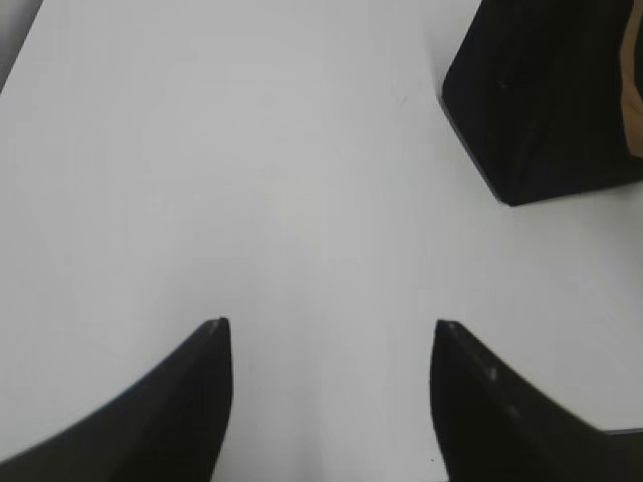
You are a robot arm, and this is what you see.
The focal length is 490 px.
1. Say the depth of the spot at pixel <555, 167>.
0.404 meters.
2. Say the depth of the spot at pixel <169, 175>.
0.445 meters.
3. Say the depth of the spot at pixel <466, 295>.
0.382 meters.
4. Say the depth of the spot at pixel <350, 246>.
0.405 meters.
